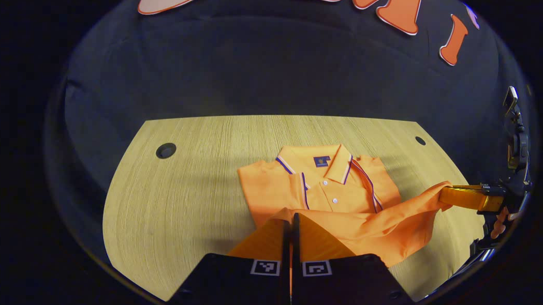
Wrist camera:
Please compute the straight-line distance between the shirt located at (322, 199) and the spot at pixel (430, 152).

about 52.6 centimeters

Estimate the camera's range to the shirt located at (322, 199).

about 29.3 centimeters

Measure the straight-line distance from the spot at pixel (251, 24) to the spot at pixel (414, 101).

about 62.0 centimeters

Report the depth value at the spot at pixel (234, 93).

about 41.0 centimeters

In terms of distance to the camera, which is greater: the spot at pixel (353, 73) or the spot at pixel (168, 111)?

the spot at pixel (168, 111)

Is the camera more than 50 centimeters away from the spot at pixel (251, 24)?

no

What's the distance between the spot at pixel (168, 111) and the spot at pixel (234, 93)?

about 22.5 centimeters

